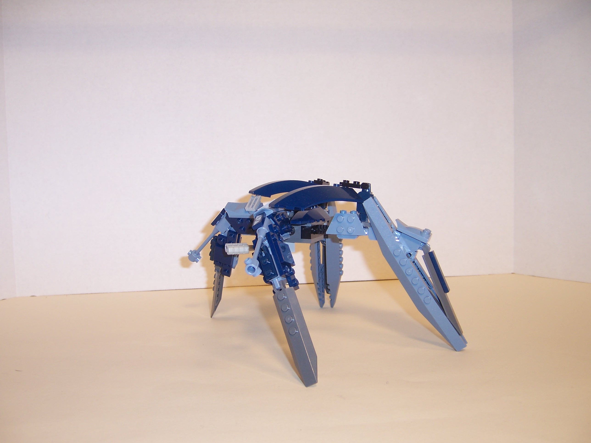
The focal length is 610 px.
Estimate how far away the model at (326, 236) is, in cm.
48.7
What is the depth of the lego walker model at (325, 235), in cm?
48.7
